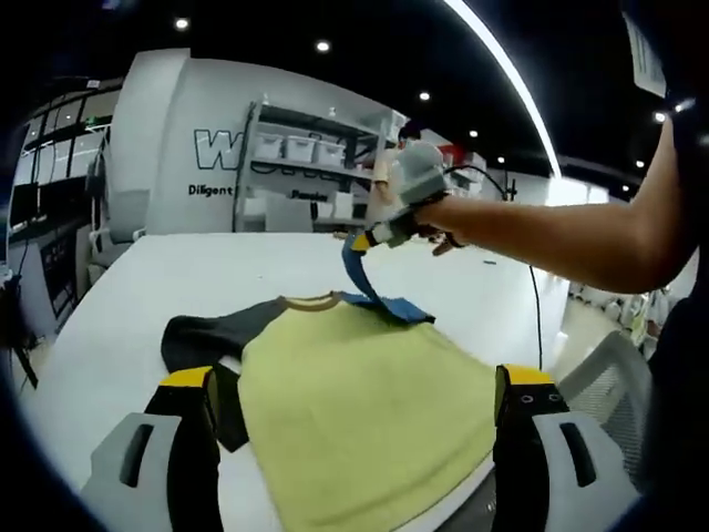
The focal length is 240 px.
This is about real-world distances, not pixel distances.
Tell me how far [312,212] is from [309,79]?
1925 mm

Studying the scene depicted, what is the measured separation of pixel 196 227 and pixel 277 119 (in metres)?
1.49

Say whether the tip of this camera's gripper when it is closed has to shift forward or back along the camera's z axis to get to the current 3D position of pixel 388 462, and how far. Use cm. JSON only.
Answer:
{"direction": "forward", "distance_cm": 3.9}

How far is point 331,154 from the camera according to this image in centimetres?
222.9

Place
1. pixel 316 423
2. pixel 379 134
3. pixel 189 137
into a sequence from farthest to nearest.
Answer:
pixel 379 134, pixel 189 137, pixel 316 423

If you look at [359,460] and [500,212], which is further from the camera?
[500,212]

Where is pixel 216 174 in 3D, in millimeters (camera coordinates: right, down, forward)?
(-1576, -1005, 2102)

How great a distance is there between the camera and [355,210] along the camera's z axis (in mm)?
3067

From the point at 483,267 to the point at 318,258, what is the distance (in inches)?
32.65

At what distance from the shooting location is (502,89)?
2324 mm

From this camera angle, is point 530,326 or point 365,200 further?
point 365,200

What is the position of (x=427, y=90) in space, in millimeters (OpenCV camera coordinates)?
(1112, -2893, 2967)

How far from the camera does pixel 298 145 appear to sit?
200.8 centimetres

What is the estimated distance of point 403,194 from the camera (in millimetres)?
293

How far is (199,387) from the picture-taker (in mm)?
77

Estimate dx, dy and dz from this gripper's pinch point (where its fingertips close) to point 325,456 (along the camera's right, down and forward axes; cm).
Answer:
(-3.0, 12.7, 4.0)

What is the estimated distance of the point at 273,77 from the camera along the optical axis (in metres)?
2.04

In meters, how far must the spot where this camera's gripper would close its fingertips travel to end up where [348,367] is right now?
0.20

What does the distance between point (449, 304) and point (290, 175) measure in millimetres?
2642

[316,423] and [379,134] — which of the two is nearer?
[316,423]

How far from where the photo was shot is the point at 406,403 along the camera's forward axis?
24.6 cm

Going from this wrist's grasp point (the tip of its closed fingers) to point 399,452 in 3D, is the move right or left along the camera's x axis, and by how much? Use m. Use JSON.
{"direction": "right", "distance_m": 0.042}

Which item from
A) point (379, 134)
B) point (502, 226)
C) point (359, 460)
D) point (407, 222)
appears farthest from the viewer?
point (379, 134)

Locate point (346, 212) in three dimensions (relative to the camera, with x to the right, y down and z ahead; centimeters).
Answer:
(-15.6, -61.9, 267.0)

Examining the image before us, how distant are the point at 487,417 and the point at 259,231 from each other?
6.976 ft

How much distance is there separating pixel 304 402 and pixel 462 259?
3.867ft

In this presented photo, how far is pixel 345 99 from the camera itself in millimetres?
2737
